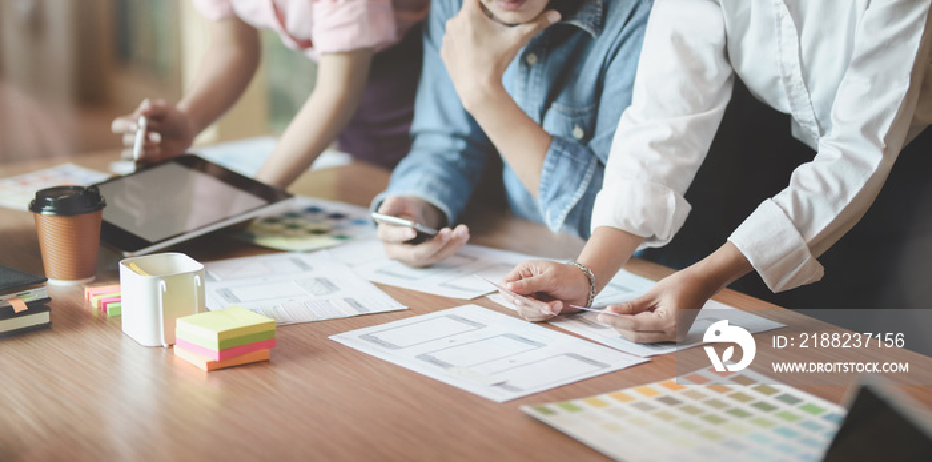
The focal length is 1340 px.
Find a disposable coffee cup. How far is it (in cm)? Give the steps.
Location: (68, 232)
Endpoints: (67, 187), (71, 284)
Size in pixels = sqrt((71 - 67)^2 + (284 - 187)^2) = 97 px
True size ≈ 10.4 cm
Distance from the camera = focal length * true size / size in pixels = 1340 * 10.4 / 97 = 143.7 cm
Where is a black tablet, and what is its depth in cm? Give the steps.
Location: (180, 204)
Endpoints: (104, 216), (290, 195)
Size in pixels = sqrt((290 - 104)^2 + (216 - 195)^2) = 187 px
True size ≈ 22.7 cm
Distance from the camera = focal length * true size / size in pixels = 1340 * 22.7 / 187 = 162.7 cm
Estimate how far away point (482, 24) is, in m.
1.64
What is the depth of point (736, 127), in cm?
166.5
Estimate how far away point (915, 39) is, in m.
1.32
